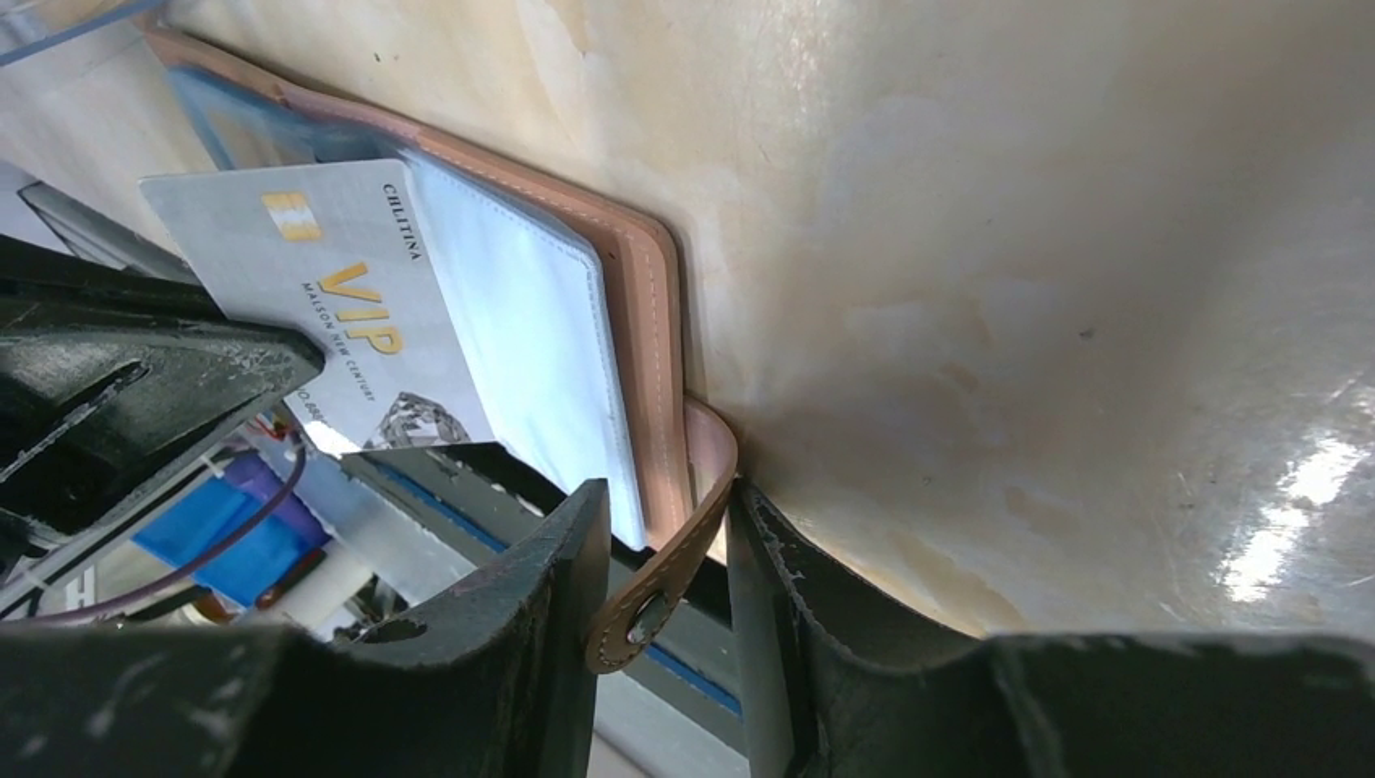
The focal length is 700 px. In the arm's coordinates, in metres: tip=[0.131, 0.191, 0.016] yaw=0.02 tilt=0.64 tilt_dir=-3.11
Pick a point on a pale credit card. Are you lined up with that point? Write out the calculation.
Pale credit card: pixel (299, 239)
Spot straight below the gripper: (671, 487)
Offset right in the image ~ -0.082 m
Offset up in the image ~ 0.038 m
Image right, in the arm's axes = (cos(yaw), sin(yaw)) = (cos(0.02), sin(0.02)) = (1.000, 0.020)
Image up, in the arm's axes = (-sin(yaw), cos(yaw)) = (-0.020, 1.000)
Move = offset right * image right + offset up * image up = -0.082 * (1.000, 0.020) + 0.038 * (-0.020, 1.000) = (-0.083, 0.036) m
Target = tip + move = (0.131, 0.191) + (-0.083, 0.036) = (0.048, 0.227) m
Distance to move = sqrt((-0.083)**2 + 0.036**2) = 0.090 m
Lined up (within 0.02 m)? 0.090 >= 0.02, so no
